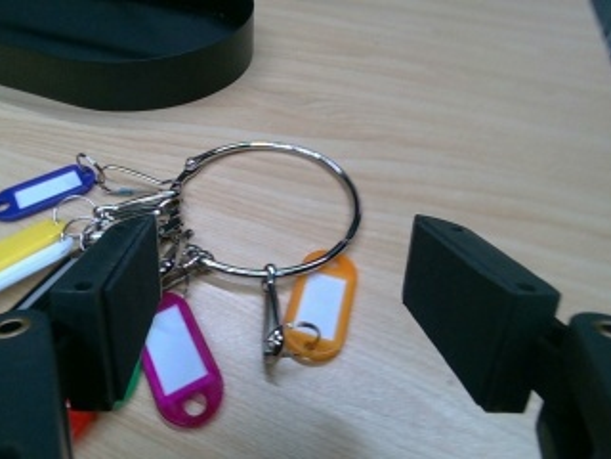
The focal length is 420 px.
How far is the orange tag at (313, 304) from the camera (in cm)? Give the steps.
Physical span ≈ 2.2 cm
Endpoints: (290, 300), (350, 312)
Span in the image = √((350 - 290)² + (312 - 300)²) = 61 px
Distance from the camera = focal length · physical span / span in the image = 420 · 2.2 / 61 = 15.1 cm
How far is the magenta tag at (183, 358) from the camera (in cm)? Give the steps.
Physical span ≈ 2.1 cm
Endpoints: (147, 376), (207, 347)
Span in the image = √((207 - 147)² + (376 - 347)²) = 67 px
Distance from the camera = focal length · physical span / span in the image = 420 · 2.1 / 67 = 13.2 cm
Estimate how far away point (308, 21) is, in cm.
32.7
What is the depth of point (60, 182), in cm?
19.3
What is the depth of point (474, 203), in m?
0.192
